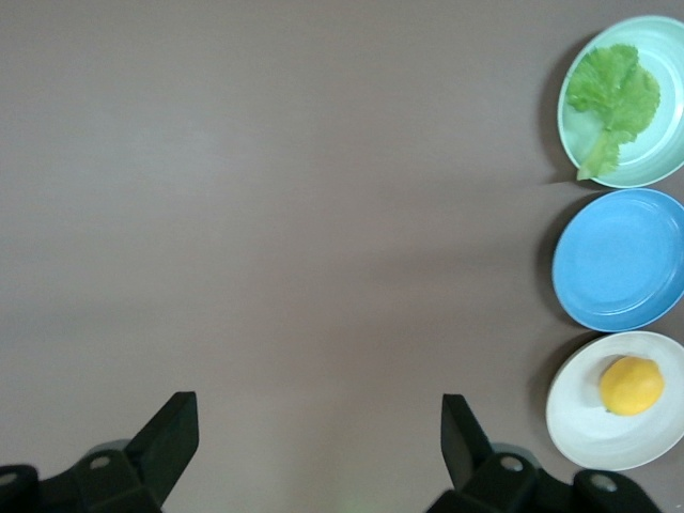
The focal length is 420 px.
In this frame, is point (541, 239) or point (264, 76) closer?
point (264, 76)

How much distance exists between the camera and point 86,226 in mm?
537

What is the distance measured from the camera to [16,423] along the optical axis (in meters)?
0.598

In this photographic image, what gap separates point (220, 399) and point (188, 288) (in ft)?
0.565

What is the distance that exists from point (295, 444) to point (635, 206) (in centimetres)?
58.3

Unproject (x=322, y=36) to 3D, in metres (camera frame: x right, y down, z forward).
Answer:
(-0.028, -0.270, 0.496)

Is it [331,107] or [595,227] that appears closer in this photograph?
[331,107]

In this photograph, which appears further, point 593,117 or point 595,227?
point 595,227

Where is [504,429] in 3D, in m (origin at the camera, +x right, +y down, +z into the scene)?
(0.244, 0.257, 0.630)

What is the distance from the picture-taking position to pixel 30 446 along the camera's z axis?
0.608 m

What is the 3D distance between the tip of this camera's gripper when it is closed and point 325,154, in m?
0.414

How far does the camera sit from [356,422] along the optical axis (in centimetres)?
61.8

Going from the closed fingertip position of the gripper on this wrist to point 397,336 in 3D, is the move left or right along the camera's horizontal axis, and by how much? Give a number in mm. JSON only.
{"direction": "right", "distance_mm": 83}

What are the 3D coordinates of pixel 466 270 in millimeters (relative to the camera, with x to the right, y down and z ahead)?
(166, 13, 569)

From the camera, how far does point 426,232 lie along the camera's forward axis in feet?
1.820

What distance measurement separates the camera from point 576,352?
587 mm

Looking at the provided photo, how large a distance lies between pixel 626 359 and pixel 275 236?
1.725ft

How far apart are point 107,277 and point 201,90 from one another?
0.907ft

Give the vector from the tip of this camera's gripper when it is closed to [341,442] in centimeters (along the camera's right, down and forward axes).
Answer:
(0.4, 21.3, 46.0)

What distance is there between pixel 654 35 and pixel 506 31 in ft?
0.574

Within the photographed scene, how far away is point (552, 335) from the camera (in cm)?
59.6

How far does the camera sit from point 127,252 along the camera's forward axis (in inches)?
21.53

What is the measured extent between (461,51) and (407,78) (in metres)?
0.072

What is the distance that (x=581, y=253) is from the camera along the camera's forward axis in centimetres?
55.9

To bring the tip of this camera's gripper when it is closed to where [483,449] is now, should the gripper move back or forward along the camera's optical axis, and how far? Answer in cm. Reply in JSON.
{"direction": "back", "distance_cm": 4.9}
